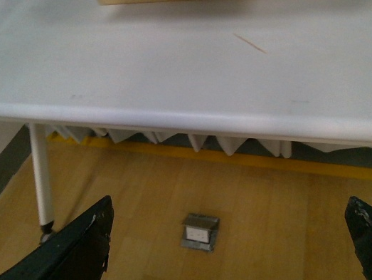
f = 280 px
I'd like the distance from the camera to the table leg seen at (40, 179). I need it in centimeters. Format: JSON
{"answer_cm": 77.7}
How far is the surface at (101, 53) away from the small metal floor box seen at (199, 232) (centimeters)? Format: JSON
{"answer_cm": 67.5}
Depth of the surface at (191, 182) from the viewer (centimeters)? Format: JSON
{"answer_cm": 100.1}
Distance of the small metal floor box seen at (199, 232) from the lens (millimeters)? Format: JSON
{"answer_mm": 904}
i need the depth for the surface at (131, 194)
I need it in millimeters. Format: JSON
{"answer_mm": 1012}
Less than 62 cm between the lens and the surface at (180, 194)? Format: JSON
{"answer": false}
